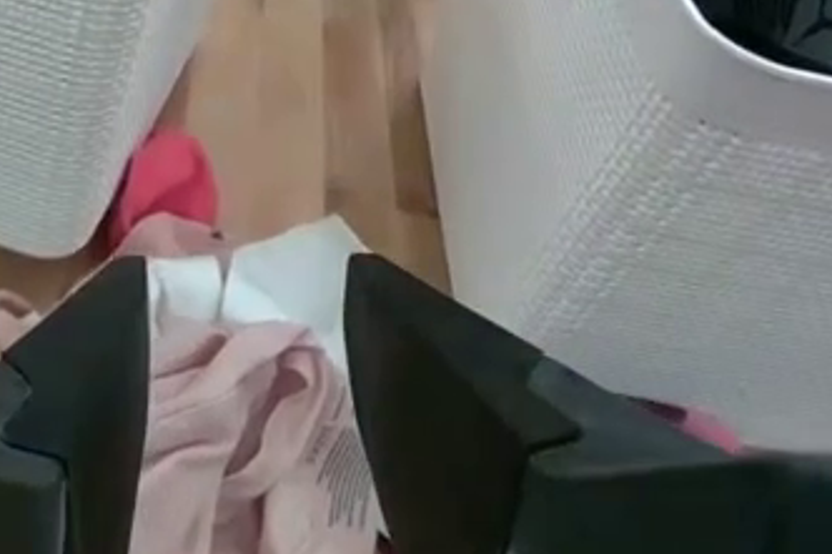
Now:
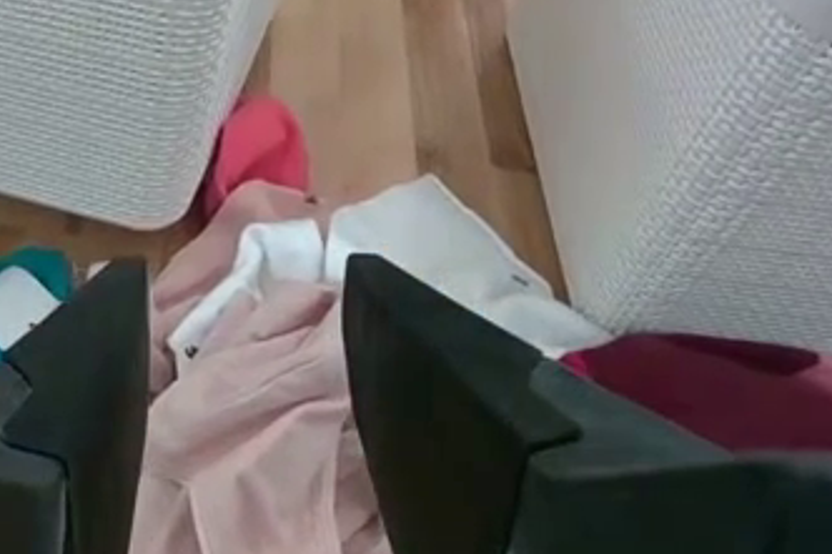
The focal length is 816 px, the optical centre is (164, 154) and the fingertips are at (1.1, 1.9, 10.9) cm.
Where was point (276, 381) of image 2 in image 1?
[159, 424]
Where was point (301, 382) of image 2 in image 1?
[183, 426]
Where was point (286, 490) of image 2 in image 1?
[161, 536]
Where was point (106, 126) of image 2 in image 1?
[8, 151]
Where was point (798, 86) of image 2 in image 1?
[670, 159]
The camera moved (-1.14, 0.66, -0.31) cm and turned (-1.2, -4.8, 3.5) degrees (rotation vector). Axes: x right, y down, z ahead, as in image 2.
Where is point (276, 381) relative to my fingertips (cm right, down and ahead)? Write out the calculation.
Match in image 1: (159, 424)
Lens distortion: small
With the camera's turn undone = (159, 424) rotated by (1.2, 4.8, -3.5) degrees = (243, 404)
Shift in x = 243 - 276 = -33 px
Pixels from centre = 243 - 164 = 79 px
Depth = (focal length × move right - pixels from centre × move ahead) / shift = (816 × (-1.14) - 79 × (-0.31)) / (-33) = (-930.24 - (-24.49)) / (-33) = -905.75 / (-33) = 27.4 cm
Right of the camera = (x - centre x) × depth / focal length = (276 - 164) × 27.4 / 816 = 3.8 cm
Down from the camera = (y - centre y) × depth / focal length = (381 - 154) × 27.4 / 816 = 7.6 cm
Offset = (right, down, depth) - fingertips = (3.8, 7.6, 27.4) - (1.1, 1.9, 10.9) = (2.7, 5.7, 16.5) cm
Would the fingertips close on that exact spot? no
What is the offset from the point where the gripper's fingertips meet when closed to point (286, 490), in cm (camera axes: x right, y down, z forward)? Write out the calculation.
Match in image 1: (161, 536)
Lens distortion: small
With the camera's turn undone = (161, 536) rotated by (1.2, 4.8, -3.5) degrees = (252, 514)
Shift in x = 252 - 286 = -34 px
Pixels from centre = 252 - 164 = 88 px
Depth = (focal length × move right - pixels from centre × move ahead) / shift = (816 × (-1.14) - 88 × (-0.31)) / (-34) = (-930.24 - (-27.28)) / (-34) = -902.96 / (-34) = 26.6 cm
Right of the camera = (x - centre x) × depth / focal length = (286 - 164) × 26.6 / 816 = 4.0 cm
Down from the camera = (y - centre y) × depth / focal length = (490 - 154) × 26.6 / 816 = 11.0 cm
Offset = (right, down, depth) - fingertips = (4.0, 11.0, 26.6) - (1.1, 1.9, 10.9) = (2.9, 9.1, 15.7) cm
Would the fingertips close on that exact spot? no
